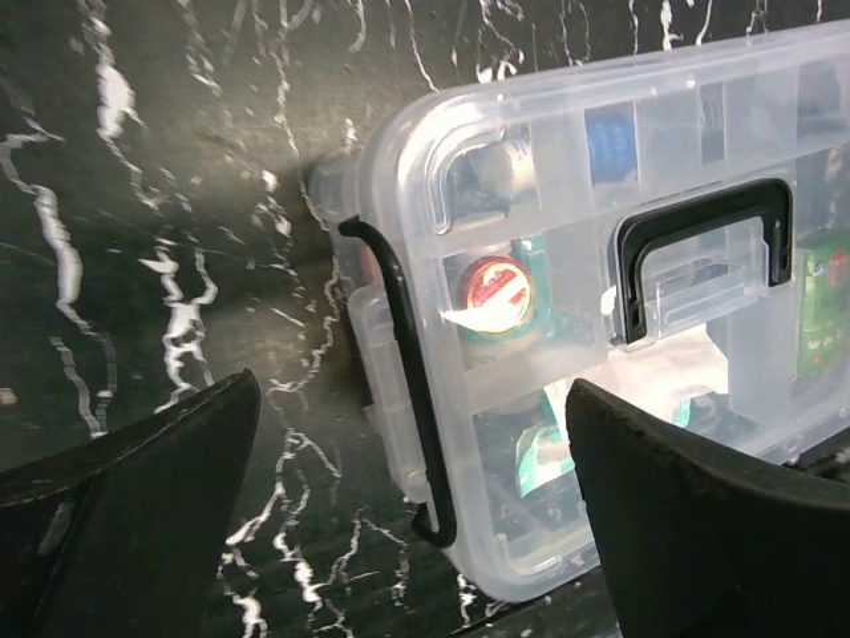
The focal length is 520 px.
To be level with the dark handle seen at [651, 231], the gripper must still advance 4.5 cm.
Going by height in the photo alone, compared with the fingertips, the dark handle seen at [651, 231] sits higher.
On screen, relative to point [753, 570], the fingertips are higher.
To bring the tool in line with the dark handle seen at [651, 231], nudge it right.
